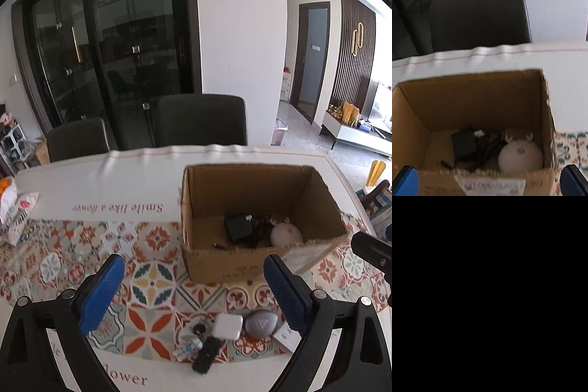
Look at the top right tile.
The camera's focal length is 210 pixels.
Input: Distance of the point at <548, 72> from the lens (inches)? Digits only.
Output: 19.4
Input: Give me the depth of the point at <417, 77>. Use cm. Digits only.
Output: 58.1
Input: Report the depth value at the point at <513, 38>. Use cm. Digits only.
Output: 72.4
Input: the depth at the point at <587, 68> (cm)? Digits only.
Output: 47.7
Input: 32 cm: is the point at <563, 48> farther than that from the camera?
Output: yes
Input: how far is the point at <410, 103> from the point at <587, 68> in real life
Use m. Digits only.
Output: 0.409
